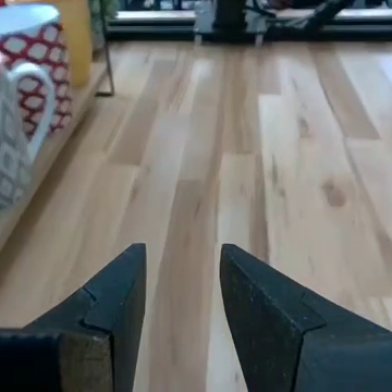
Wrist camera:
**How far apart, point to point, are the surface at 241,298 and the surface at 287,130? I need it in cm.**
37.6cm

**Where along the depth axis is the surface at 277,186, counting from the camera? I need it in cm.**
36.1cm

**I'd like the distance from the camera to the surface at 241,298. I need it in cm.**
8.9cm

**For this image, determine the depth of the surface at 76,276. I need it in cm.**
27.6cm

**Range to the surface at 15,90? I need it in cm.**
24.0cm

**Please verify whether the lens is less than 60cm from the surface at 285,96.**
yes

